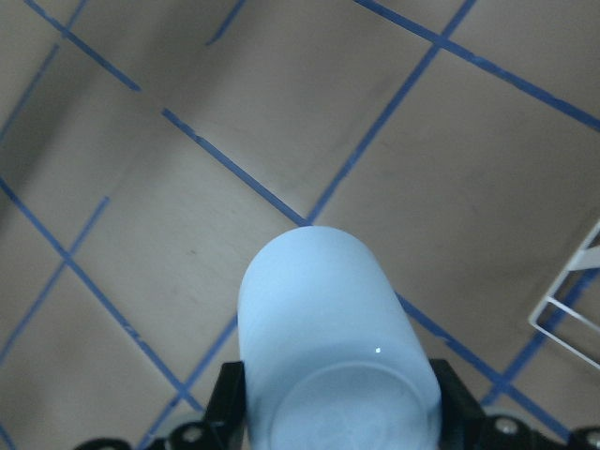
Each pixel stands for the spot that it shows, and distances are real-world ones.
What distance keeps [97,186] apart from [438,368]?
0.559 meters

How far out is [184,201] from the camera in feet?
1.765

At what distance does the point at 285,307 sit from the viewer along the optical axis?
142mm

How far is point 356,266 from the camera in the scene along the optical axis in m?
0.161

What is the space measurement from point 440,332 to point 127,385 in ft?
1.226

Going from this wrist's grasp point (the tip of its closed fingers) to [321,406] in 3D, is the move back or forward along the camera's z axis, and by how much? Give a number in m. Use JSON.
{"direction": "back", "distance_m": 0.039}

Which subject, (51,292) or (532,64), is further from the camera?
(51,292)

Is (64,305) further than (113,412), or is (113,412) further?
(64,305)

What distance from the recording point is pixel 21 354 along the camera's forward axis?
59.8 cm

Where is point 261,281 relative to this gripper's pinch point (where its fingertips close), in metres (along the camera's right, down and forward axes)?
(-0.028, -0.036, 0.009)

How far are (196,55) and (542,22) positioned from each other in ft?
1.296

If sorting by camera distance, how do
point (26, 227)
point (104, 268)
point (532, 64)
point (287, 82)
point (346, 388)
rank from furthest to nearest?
point (26, 227) → point (104, 268) → point (287, 82) → point (532, 64) → point (346, 388)

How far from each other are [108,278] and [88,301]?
0.042 metres

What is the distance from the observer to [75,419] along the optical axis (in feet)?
1.809

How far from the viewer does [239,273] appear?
498 millimetres

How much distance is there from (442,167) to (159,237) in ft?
1.127

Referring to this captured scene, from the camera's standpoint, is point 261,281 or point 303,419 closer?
point 303,419

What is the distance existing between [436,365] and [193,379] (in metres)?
0.415

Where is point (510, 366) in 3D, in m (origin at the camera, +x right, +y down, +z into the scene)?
(0.187, 0.127, 0.391)

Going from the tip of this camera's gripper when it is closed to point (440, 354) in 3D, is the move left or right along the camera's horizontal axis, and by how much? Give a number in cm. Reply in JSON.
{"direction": "right", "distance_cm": 11.9}

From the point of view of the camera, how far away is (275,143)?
0.505 m

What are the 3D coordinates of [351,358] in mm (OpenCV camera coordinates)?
(13, 36, 119)

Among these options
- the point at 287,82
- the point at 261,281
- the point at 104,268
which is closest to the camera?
the point at 261,281

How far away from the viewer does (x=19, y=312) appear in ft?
2.000

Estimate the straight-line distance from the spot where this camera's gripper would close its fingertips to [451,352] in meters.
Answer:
0.287

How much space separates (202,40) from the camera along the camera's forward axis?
56.0 cm

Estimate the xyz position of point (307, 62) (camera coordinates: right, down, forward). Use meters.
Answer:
(0.006, -0.188, 0.505)
